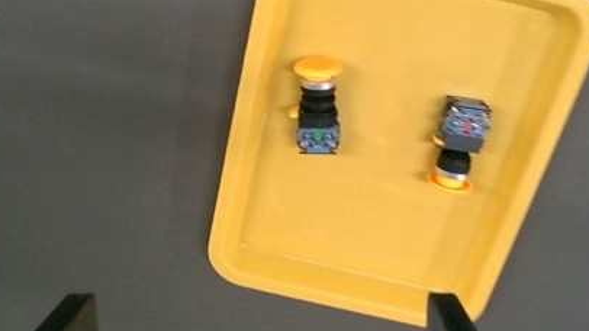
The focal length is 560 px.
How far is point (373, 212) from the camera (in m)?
0.53
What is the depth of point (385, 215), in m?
0.53
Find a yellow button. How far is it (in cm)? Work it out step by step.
Position in the image: (318, 68)
Endpoints: (295, 68), (341, 68)
Size in the image = 341 - 295 = 46 px
Actual size ≈ 3.8 cm
Distance from the camera = focal length × actual size / size in the image = 560 × 3.8 / 46 = 46.3 cm
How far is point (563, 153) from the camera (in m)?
0.50
